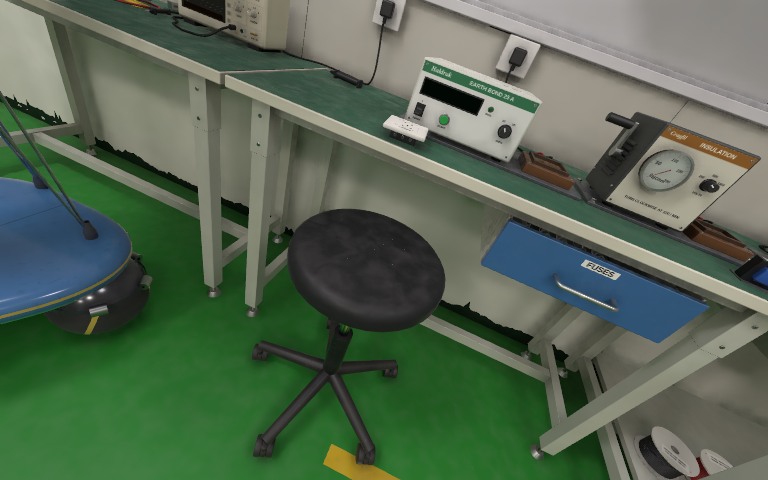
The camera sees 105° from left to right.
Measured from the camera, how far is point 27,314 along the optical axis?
628 mm

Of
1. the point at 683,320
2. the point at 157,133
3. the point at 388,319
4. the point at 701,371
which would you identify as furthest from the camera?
the point at 157,133

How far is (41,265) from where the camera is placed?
26.72 inches

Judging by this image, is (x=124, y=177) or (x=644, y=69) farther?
(x=124, y=177)

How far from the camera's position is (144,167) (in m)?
1.501

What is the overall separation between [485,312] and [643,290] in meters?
0.763

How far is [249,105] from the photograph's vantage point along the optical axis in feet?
3.804

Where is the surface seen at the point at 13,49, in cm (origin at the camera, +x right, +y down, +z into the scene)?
(-171.3, -88.1, 138.1)

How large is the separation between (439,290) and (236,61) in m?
0.705

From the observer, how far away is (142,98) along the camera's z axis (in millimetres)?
1297

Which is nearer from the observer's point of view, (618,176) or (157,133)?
(618,176)

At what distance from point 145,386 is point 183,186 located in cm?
102.3

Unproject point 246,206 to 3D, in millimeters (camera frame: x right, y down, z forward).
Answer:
(-655, -160, 1422)

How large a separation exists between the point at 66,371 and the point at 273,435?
1.841 feet

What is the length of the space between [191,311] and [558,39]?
1.351 meters

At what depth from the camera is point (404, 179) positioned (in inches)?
43.96

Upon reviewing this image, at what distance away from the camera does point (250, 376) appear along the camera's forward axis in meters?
0.883

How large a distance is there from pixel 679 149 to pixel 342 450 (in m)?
1.018

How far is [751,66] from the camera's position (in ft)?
2.370

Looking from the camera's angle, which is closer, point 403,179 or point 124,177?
point 403,179

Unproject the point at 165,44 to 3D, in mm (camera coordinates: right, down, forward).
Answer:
(-470, -420, 642)

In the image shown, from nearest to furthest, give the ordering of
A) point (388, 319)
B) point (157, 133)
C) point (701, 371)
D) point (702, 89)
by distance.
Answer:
point (388, 319), point (702, 89), point (701, 371), point (157, 133)

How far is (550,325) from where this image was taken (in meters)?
1.160
